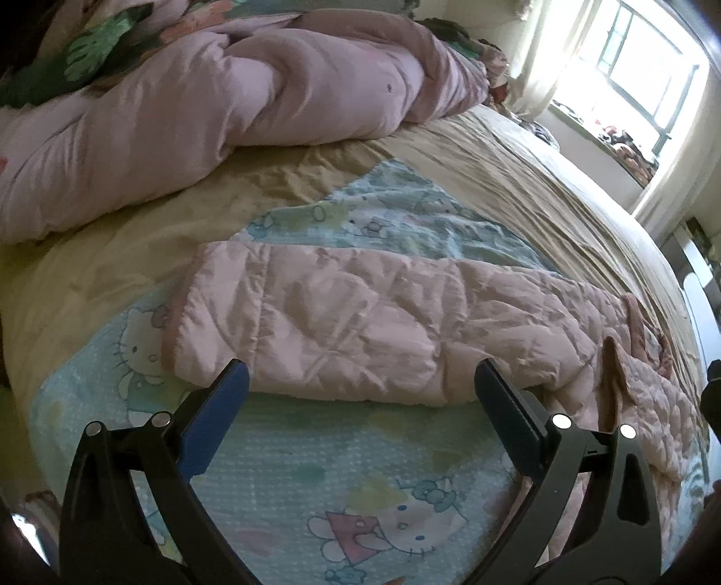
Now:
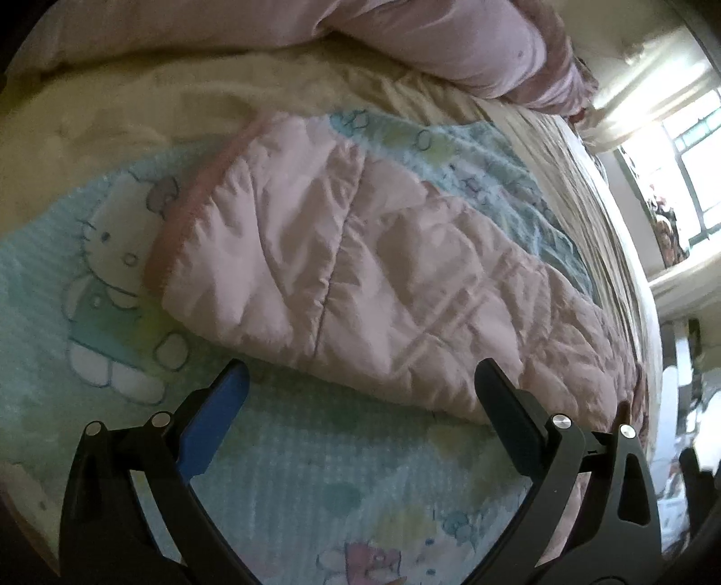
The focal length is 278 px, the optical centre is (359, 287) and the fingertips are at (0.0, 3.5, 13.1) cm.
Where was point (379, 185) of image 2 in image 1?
[278, 269]
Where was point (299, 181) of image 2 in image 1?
[230, 285]
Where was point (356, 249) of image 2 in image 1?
[269, 314]
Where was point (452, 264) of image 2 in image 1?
[341, 300]
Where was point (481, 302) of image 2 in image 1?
[375, 316]
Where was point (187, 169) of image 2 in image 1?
[170, 297]
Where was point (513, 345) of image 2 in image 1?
[418, 338]
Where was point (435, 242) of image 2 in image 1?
[325, 291]
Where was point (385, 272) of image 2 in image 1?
[293, 321]
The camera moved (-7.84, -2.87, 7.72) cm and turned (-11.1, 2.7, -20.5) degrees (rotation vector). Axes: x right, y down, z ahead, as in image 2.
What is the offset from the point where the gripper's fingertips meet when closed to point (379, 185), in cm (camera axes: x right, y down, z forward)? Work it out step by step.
Match in image 1: (278, 269)
Lens distortion: small
Without the rotation = (278, 269) rotated by (11.1, -2.7, 20.5) degrees = (282, 182)
Disparity in x = 282 − 379 = -97 px
Pixels from centre = 282 − 359 = -77 px
Depth = (focal length × move right − pixels from centre × move ahead) ÷ disparity = (278 × (-7.84) − (-77) × 7.72) ÷ (-97) = (-2179.52 − (-594.44)) ÷ (-97) = -1585.08 ÷ (-97) = 16.3 cm
Right of the camera ≈ 1.2 cm
Down from the camera ≈ -6.3 cm
Offset = (right, down, depth) − fingertips = (1.2, -6.3, 16.3) − (0.0, 3.5, 13.1) = (1.2, -9.8, 3.2) cm
Between the fingers? no
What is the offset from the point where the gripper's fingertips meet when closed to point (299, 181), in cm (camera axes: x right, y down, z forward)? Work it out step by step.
Match in image 1: (230, 285)
Lens distortion: too large to triangulate
Depth by eye ≈ 13.7 cm
Right of the camera ≈ -3.2 cm
Down from the camera ≈ -5.6 cm
Offset = (right, down, depth) − fingertips = (-3.2, -5.6, 13.7) − (0.0, 3.5, 13.1) = (-3.2, -9.1, 0.6) cm
Between the fingers? no
